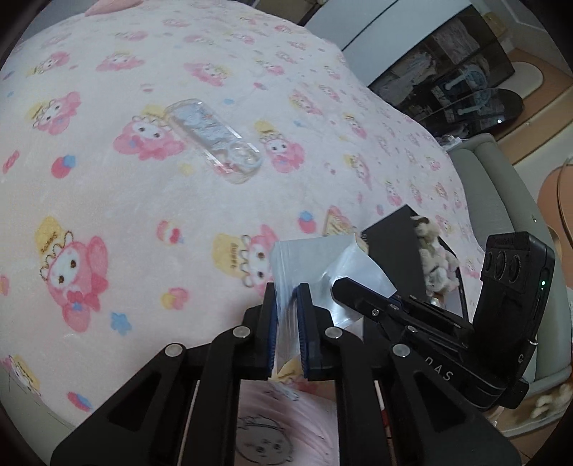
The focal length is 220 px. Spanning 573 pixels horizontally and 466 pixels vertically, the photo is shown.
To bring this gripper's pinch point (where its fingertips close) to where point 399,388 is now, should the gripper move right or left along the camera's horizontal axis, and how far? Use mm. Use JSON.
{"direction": "right", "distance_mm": 34}

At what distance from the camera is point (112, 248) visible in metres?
0.15

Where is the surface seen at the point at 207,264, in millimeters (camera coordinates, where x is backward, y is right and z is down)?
(-202, -75, 30)

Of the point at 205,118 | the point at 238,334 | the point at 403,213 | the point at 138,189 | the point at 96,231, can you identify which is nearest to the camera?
the point at 238,334

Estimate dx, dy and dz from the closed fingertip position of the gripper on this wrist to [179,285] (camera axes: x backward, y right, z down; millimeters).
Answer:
(-49, -95, 13)

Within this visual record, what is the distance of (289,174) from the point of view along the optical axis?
1.045ft

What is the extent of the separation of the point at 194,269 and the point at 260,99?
332mm

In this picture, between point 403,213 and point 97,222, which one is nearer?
point 97,222

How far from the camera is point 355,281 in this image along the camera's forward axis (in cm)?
15.7

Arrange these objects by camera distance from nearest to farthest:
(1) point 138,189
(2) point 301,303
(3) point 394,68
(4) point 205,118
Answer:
(2) point 301,303 < (1) point 138,189 < (4) point 205,118 < (3) point 394,68

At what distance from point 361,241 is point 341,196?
0.08 meters

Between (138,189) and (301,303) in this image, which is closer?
(301,303)

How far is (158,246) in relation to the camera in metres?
0.18

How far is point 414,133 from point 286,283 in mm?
1143

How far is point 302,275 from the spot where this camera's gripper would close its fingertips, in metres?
0.02

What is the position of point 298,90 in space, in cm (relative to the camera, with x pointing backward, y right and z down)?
(-46.4, 3.2, -35.4)

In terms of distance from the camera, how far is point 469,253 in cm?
59.6

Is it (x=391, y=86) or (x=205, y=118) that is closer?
(x=205, y=118)

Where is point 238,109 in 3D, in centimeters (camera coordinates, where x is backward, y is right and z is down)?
(-31.6, -7.7, -20.5)

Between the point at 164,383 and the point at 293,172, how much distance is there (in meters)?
0.31

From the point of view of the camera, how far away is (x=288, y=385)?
21.0cm

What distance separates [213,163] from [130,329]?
0.20 m

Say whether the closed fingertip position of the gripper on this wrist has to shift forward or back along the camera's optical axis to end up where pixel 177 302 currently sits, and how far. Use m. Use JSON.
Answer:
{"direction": "forward", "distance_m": 0.042}

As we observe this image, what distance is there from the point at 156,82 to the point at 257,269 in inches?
12.61

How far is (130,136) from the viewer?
0.19m

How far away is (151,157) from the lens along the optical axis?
0.656ft

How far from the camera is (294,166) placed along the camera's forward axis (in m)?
0.33
